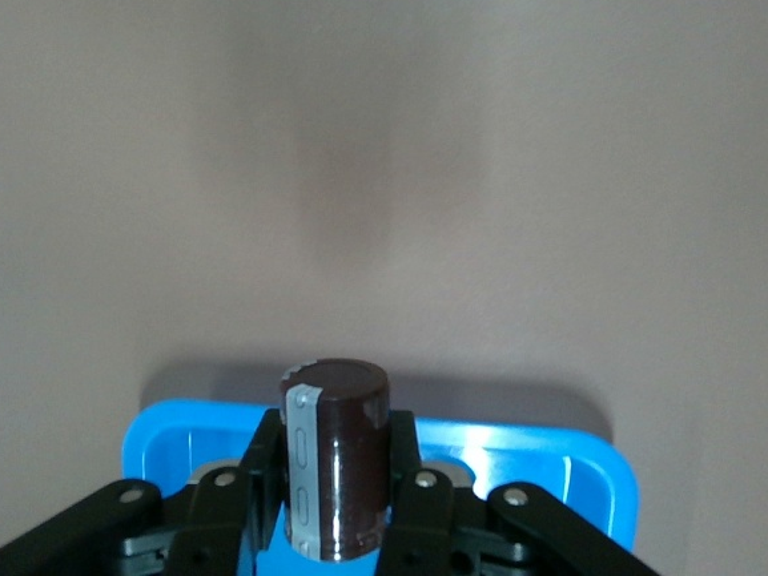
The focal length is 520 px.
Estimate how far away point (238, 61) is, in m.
0.26
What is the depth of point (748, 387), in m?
0.26
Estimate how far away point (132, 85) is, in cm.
26.5
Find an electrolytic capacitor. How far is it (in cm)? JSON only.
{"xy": [340, 431], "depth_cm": 12.6}
